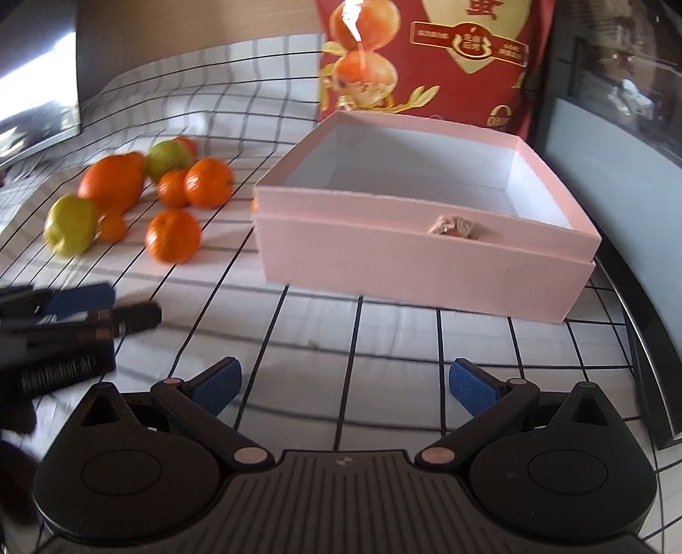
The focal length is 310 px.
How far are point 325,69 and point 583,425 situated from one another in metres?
0.404

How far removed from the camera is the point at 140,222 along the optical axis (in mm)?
269

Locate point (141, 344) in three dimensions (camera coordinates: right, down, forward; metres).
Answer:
(-0.124, 0.035, 0.164)

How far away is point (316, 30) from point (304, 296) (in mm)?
380

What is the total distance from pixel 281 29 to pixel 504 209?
0.379 meters

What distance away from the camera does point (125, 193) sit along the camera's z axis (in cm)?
26.4

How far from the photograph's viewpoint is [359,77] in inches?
11.47

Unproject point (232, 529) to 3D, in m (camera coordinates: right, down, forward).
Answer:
(-0.017, 0.037, 0.036)

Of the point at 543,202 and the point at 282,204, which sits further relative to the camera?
the point at 543,202

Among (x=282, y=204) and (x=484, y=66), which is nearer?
(x=282, y=204)

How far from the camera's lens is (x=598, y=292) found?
0.644 feet

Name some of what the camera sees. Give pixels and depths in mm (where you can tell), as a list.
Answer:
- dark monitor [38,110]
- pink box [426,264]: 166 mm

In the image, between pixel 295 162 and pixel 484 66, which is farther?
pixel 484 66

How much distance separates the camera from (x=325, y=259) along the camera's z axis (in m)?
0.180

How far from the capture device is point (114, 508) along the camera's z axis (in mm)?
32

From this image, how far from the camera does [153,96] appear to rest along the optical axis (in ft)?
1.204

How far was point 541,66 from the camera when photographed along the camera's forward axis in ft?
0.812

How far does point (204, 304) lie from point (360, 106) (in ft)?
0.868
